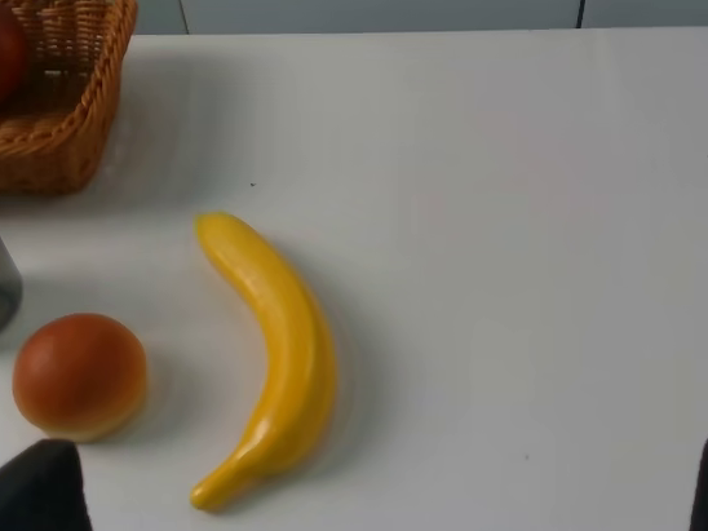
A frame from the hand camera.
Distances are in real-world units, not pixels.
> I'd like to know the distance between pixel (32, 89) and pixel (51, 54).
0.035 m
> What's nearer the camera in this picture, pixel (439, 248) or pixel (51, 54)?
pixel (439, 248)
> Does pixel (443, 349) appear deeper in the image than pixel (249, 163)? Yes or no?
no
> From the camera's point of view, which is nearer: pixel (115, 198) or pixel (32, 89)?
pixel (115, 198)
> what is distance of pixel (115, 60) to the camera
0.582 m
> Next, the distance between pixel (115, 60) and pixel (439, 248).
0.280 m
